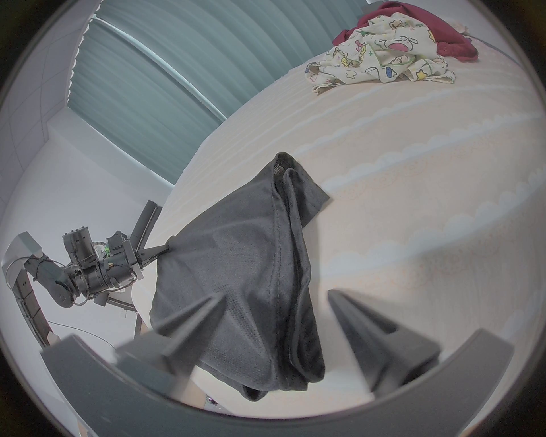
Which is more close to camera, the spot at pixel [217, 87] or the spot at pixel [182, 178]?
The nearer one is the spot at pixel [182, 178].

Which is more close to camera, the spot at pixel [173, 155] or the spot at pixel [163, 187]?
The nearer one is the spot at pixel [173, 155].

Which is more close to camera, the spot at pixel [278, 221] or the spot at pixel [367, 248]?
The nearer one is the spot at pixel [367, 248].

